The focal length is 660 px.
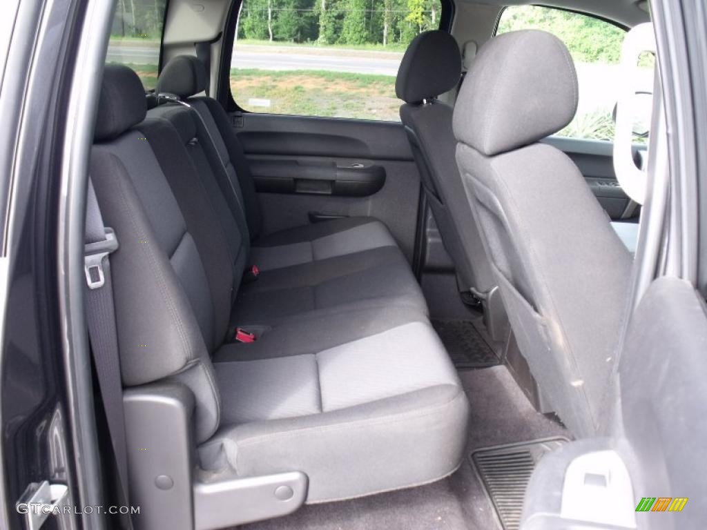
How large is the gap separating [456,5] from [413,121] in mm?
924

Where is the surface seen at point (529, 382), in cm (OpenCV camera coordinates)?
(50, 33, 188)

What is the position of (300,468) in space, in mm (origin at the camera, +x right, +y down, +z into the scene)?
(-99, 384, 1244)

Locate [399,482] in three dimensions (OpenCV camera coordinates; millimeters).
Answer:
(89, 420, 1280)

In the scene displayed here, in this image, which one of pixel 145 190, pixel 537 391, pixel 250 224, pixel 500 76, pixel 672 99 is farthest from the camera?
pixel 250 224

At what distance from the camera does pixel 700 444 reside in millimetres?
642

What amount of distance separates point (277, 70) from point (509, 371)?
1.62 meters

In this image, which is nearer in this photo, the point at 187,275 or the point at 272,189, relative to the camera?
the point at 187,275

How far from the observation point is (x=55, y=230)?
924 mm

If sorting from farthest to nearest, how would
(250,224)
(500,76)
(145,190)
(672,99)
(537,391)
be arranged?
(250,224), (537,391), (145,190), (500,76), (672,99)

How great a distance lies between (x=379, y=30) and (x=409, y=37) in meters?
0.14

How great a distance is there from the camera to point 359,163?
9.53 ft

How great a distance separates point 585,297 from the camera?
3.48 feet

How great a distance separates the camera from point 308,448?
4.04 feet

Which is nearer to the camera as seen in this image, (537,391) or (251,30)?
(537,391)

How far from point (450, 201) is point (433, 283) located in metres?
0.73

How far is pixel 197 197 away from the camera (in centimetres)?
174

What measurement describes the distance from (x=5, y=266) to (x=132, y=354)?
35 centimetres

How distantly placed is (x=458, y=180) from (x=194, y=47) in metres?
1.45

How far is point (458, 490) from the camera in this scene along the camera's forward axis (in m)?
1.58

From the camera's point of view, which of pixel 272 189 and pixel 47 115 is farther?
pixel 272 189

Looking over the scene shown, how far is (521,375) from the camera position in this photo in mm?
1954

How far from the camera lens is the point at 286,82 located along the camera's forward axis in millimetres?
2883
